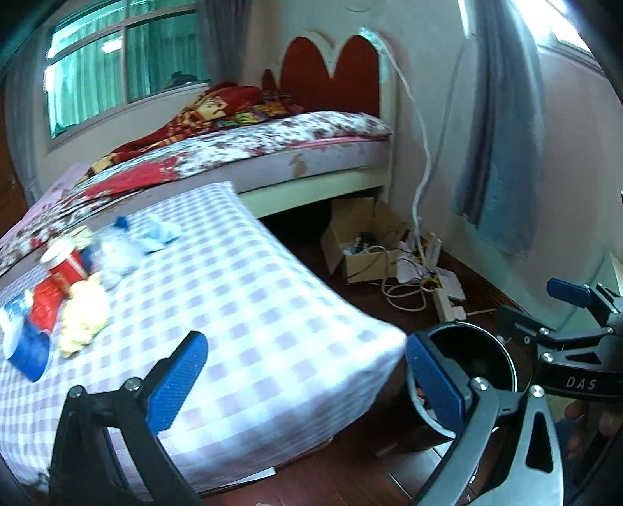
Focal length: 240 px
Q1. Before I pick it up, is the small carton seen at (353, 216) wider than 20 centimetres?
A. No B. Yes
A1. B. Yes

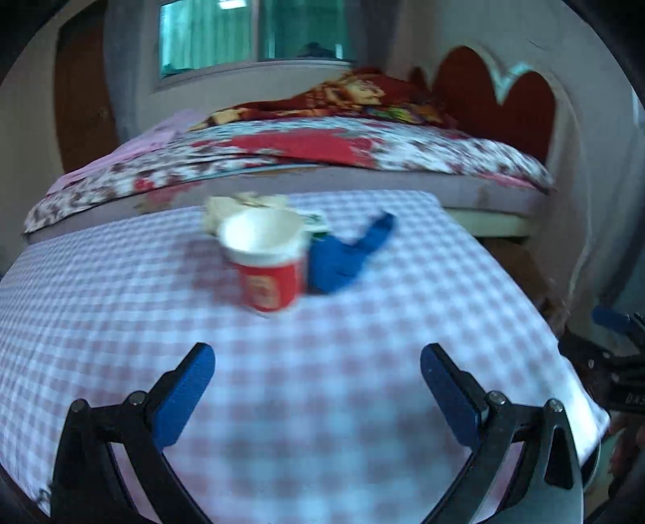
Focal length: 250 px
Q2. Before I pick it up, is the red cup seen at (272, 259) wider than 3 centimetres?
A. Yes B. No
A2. A. Yes

